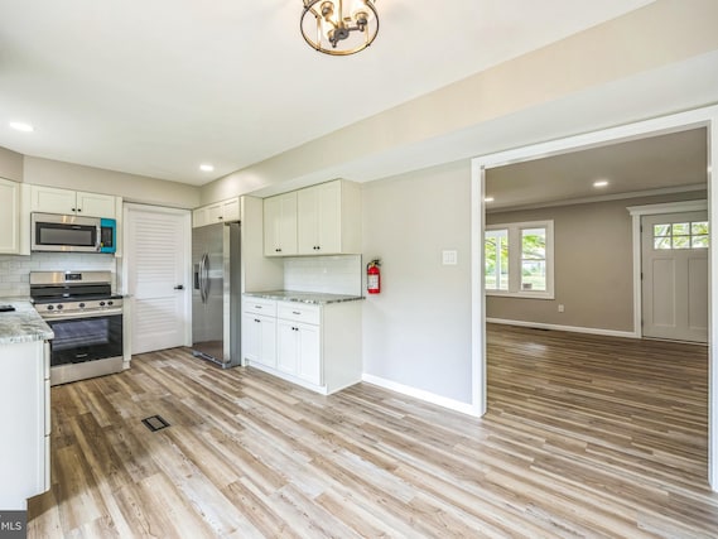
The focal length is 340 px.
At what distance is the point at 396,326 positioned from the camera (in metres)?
3.41

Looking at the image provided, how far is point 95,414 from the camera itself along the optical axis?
273 cm

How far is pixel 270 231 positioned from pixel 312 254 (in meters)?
0.82

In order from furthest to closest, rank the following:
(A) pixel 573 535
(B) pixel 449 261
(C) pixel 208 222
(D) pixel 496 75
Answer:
(C) pixel 208 222, (B) pixel 449 261, (D) pixel 496 75, (A) pixel 573 535

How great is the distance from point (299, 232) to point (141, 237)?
93.4 inches

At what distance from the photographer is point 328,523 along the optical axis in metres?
1.66

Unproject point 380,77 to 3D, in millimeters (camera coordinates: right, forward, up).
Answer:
(130, 2178, 1227)

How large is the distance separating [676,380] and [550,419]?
2005mm

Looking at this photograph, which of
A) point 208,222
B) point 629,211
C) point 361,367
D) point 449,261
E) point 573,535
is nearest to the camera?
point 573,535

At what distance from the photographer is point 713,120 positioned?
6.30 feet

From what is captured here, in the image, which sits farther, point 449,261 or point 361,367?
point 361,367

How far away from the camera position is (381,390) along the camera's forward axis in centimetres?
342

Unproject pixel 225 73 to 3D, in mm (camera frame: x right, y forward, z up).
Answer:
(-849, 2096, 1232)

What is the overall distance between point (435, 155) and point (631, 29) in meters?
1.32

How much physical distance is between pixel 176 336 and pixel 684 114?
569 centimetres

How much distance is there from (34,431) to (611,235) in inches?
290

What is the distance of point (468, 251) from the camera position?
2909 mm

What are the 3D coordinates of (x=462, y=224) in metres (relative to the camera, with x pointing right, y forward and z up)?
(0.88, 2.95, 0.39)

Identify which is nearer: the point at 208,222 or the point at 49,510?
the point at 49,510

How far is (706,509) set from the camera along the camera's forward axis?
72.2 inches

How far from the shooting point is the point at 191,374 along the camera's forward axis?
3764mm

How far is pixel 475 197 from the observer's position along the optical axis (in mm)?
2836

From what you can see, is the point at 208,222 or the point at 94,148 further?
the point at 208,222
